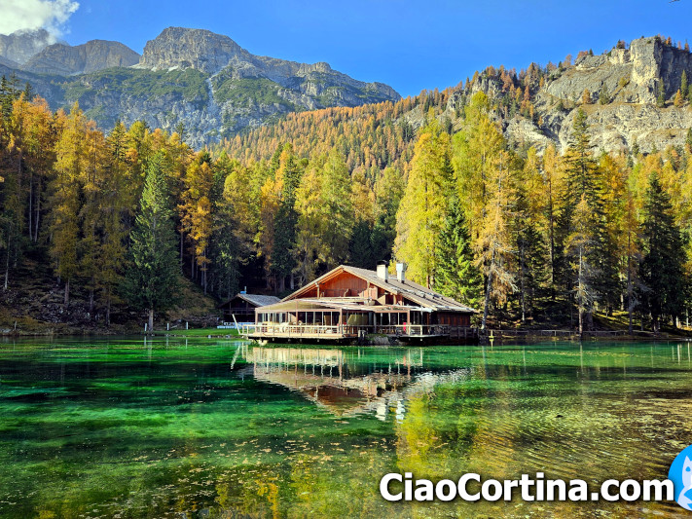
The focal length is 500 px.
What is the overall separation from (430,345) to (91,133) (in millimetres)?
47096

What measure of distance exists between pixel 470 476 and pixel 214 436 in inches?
212

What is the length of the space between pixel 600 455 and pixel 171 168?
72.0 meters

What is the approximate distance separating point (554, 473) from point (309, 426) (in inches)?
209

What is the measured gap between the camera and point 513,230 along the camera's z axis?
172 ft

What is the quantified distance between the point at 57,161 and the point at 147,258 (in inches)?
632

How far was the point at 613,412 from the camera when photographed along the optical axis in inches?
506

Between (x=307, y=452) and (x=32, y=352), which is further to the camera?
(x=32, y=352)

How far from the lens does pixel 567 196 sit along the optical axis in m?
54.6

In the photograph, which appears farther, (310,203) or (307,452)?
(310,203)

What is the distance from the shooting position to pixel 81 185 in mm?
58650

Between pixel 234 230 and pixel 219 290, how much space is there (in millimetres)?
9583

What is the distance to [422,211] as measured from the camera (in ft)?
163

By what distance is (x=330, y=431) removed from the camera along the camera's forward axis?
35.5 ft

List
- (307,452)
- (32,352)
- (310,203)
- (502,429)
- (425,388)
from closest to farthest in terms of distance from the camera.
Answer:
(307,452), (502,429), (425,388), (32,352), (310,203)

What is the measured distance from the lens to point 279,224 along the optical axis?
255 feet

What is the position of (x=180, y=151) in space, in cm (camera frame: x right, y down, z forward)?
(-2530, -1653, 7736)

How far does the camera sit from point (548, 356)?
100 feet

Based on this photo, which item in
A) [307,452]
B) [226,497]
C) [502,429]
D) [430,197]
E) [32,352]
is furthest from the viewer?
[430,197]

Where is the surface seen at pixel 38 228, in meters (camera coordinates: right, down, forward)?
(-38.78, -3.93, 63.89)

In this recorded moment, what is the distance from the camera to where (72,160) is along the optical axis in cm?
5677

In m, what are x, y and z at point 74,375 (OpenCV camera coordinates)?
(-10.98, 4.68, 20.48)

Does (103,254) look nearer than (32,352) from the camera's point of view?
No
